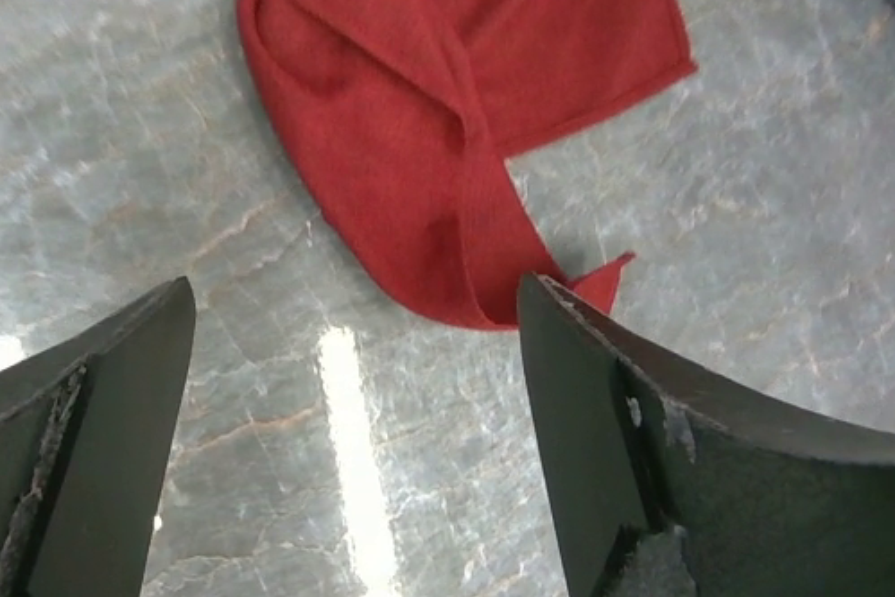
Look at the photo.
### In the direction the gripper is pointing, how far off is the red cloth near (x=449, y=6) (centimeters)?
25.9 centimeters

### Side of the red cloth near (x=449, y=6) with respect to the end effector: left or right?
right

